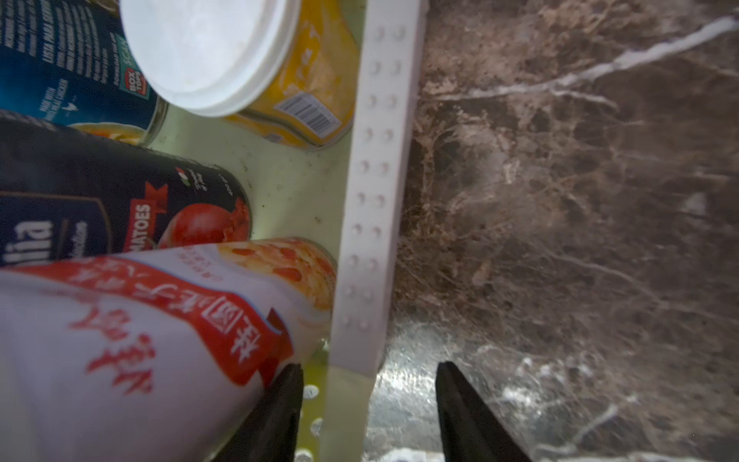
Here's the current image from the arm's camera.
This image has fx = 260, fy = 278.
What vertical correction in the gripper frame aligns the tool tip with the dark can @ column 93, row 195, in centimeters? 5.9 centimeters up
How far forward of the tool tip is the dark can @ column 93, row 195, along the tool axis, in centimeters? 2.0 centimeters
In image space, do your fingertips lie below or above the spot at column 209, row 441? Above
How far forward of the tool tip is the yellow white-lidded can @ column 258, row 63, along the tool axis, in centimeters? 2.7 centimeters
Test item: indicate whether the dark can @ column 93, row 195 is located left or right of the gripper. Left
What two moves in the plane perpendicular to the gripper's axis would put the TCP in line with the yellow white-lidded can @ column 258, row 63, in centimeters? 3.3 centimeters left, 9.5 centimeters up
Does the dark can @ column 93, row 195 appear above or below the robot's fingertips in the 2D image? Above
